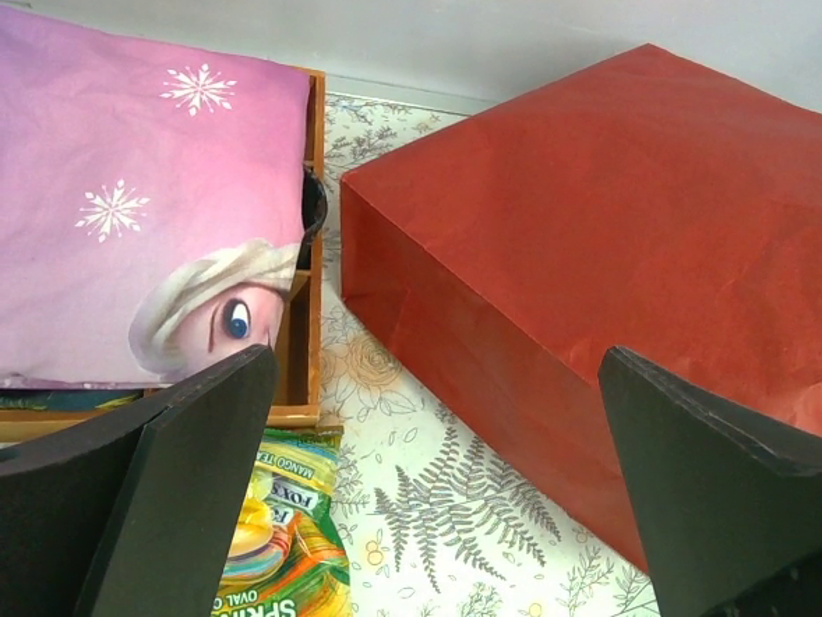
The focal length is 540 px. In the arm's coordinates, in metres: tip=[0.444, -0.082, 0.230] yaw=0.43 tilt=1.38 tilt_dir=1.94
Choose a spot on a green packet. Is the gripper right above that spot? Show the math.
Green packet: at (286, 568)
Going straight down, the gripper lands at: (338, 472)
Gap right in the image ≈ -0.021 m
Gap up in the image ≈ -0.049 m
Image right, in the arm's axes = (cos(yaw), sin(yaw)) = (cos(0.43), sin(0.43)) = (0.909, 0.417)
Image up, in the arm's axes = (-sin(yaw), cos(yaw)) = (-0.417, 0.909)
Move = gap right × image right + gap up × image up = -0.021 × (0.909, 0.417) + (-0.049) × (-0.417, 0.909) = (0.001, -0.053) m
New position = tip + move = (0.444, -0.082) + (0.001, -0.053) = (0.445, -0.135) m
Distance to move = √(0.001² + (-0.053)²) = 0.053 m
Lined up (within 0.02 m)? 0.053 ≥ 0.02, so no
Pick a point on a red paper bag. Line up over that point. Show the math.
Red paper bag: at (649, 205)
Going straight down, the gripper lands at: (338, 472)
Gap right in the image ≈ 0.137 m
Gap up in the image ≈ 0.124 m
Image right, in the arm's axes = (cos(yaw), sin(yaw)) = (cos(0.43), sin(0.43)) = (0.909, 0.417)
Image up, in the arm's axes = (-sin(yaw), cos(yaw)) = (-0.417, 0.909)
Move = gap right × image right + gap up × image up = 0.137 × (0.909, 0.417) + 0.124 × (-0.417, 0.909) = (0.073, 0.170) m
New position = tip + move = (0.444, -0.082) + (0.073, 0.170) = (0.517, 0.088) m
Distance to move = √(0.073² + 0.170²) = 0.185 m
Lined up already (within 0.02 m)? 0.185 ≥ 0.02, so no
